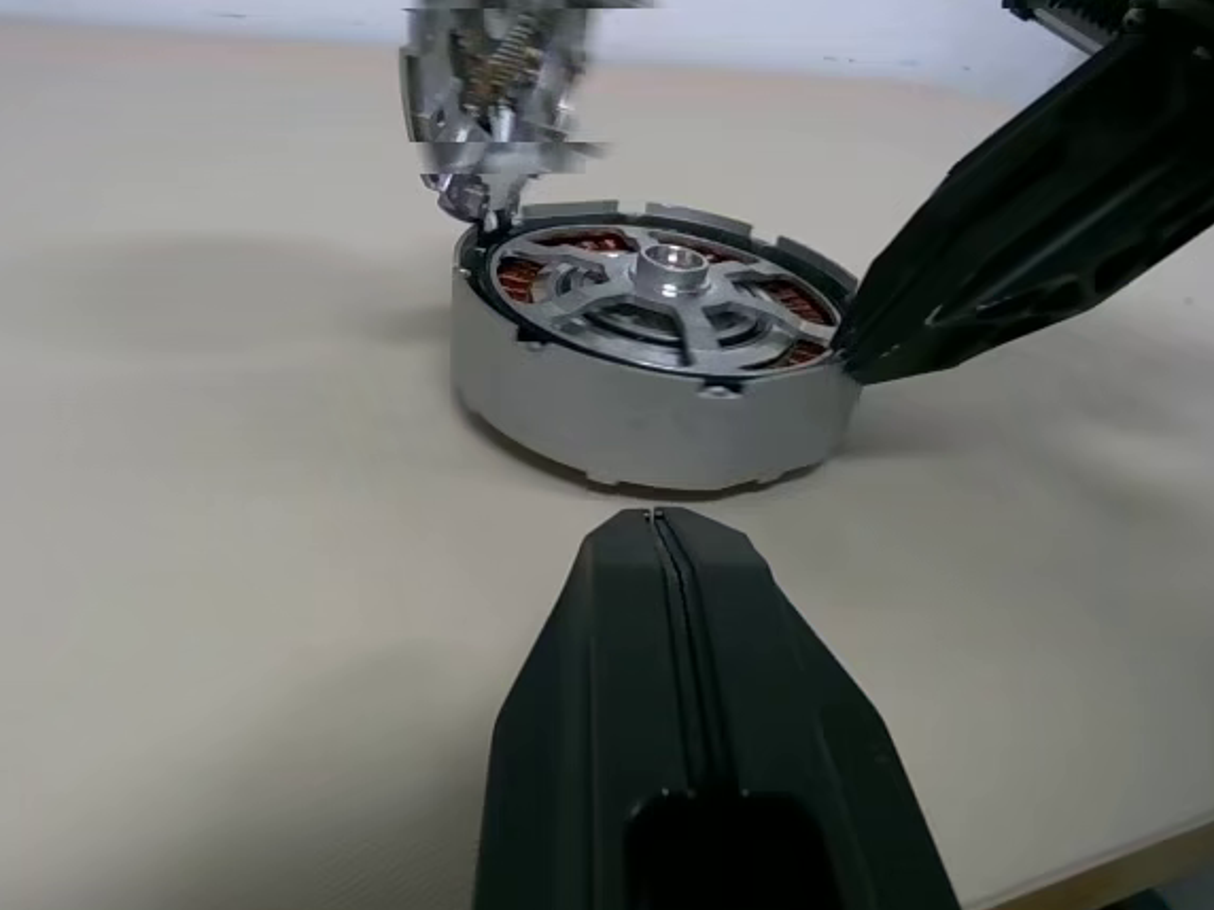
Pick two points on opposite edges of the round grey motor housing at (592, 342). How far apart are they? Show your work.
Physical size: about 8.0 cm
Endpoints: (452, 333), (840, 359)
Size in the image = sqrt((840 - 452)^2 + (359 - 333)^2) = 389 px
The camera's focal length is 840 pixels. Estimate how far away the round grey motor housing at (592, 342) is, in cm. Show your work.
Depth = focal length * physical size / size in the image = 840 * 8.0 / 389 = 17.3 cm
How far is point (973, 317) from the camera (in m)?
0.152
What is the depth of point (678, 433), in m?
0.164
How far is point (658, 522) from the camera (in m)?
0.088
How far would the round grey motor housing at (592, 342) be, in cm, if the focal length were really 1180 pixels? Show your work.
Depth = focal length * physical size / size in the image = 1180 * 8.0 / 389 = 24.3 cm
